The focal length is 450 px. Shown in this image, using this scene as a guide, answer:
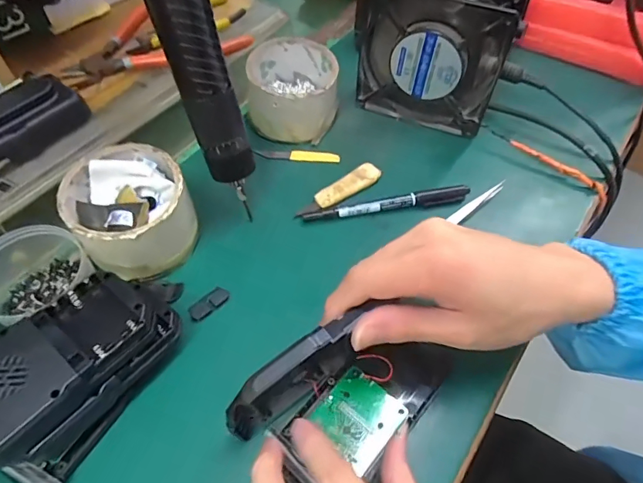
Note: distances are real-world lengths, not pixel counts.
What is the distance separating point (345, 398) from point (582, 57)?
1.473 feet

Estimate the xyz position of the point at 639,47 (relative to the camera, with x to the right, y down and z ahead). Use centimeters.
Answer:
(32.0, -19.4, 45.3)

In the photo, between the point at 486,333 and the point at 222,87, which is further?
the point at 222,87

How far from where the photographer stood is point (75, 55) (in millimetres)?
384

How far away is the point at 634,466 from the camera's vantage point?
38.0 centimetres

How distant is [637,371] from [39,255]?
418 millimetres

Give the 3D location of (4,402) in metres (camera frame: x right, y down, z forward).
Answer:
(-0.156, 0.079, 0.223)

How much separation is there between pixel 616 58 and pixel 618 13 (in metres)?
0.043

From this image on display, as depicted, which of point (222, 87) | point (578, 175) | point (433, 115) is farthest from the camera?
point (433, 115)

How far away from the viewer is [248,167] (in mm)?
322

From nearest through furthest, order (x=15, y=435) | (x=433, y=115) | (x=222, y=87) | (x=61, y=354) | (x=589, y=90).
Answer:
(x=15, y=435)
(x=61, y=354)
(x=222, y=87)
(x=433, y=115)
(x=589, y=90)

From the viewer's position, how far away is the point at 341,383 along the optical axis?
0.914 feet

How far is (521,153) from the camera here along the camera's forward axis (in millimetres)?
410

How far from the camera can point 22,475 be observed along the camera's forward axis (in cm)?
24.4

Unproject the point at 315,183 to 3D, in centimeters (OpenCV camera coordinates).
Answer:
(-0.5, -5.0, 38.7)

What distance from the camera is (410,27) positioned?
1.221 feet

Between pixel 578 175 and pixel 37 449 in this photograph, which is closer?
pixel 37 449

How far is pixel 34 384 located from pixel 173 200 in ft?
0.429

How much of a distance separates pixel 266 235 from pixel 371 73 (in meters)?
0.185

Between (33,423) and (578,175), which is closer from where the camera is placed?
(33,423)

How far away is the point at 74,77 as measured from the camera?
362 millimetres

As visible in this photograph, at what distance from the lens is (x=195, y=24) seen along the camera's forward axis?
0.265 m

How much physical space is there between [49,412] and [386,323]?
0.575 feet
